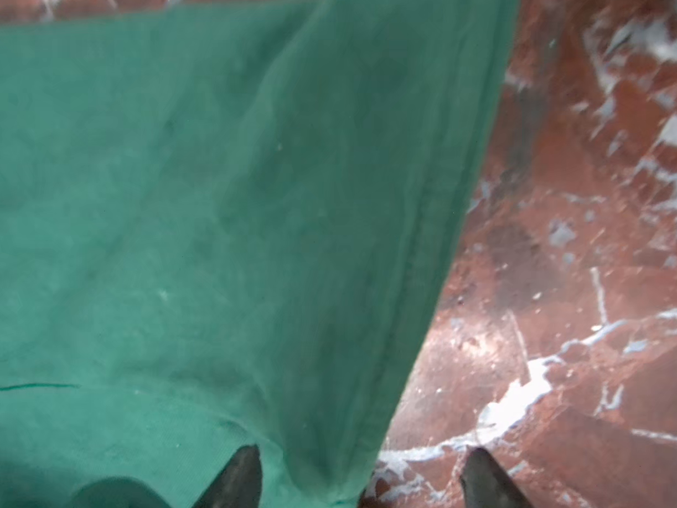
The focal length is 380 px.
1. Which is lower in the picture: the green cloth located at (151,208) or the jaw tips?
the jaw tips
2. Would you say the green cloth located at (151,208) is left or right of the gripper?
left
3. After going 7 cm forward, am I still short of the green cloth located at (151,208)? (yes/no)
no
